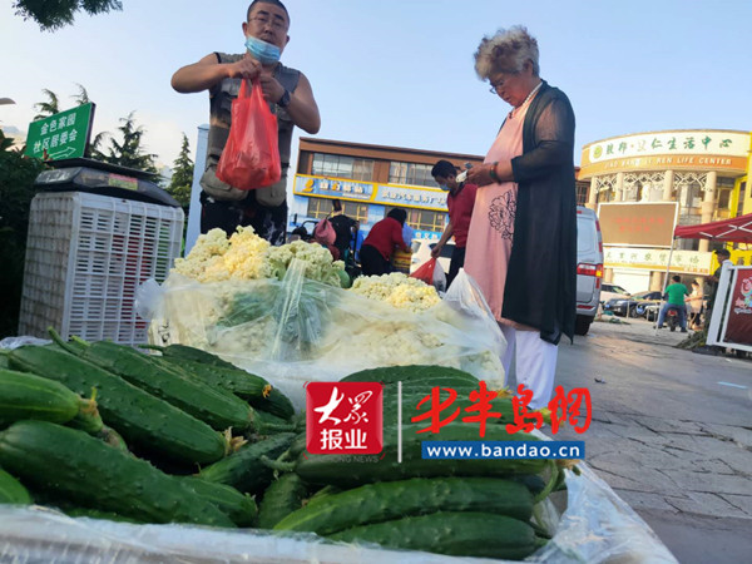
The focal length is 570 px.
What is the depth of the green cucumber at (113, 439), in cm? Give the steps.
Edges: (99, 432), (129, 450)
Physical size ≈ 7.2 cm
Size in the image = √((129 − 99)² + (450 − 432)²) = 35 px
Depth = focal length × physical size / size in the image = 570 × 7.2 / 35 = 117.3 cm
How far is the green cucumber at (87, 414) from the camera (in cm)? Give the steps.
Edges: (92, 388), (92, 435)
Physical size ≈ 9.4 cm
Size in the image = 435 − 388 = 47 px
Depth = focal length × physical size / size in the image = 570 × 9.4 / 47 = 114.0 cm
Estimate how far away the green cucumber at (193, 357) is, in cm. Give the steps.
Edges: (139, 346), (235, 366)
Physical size ≈ 33.6 cm
Size in the image = √((235 − 139)² + (366 − 346)²) = 98 px
Depth = focal length × physical size / size in the image = 570 × 33.6 / 98 = 195.4 cm
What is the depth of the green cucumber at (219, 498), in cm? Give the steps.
Edges: (188, 476), (252, 526)
Physical size ≈ 16.1 cm
Size in the image = √((252 − 188)² + (526 − 476)²) = 81 px
Depth = focal length × physical size / size in the image = 570 × 16.1 / 81 = 113.3 cm
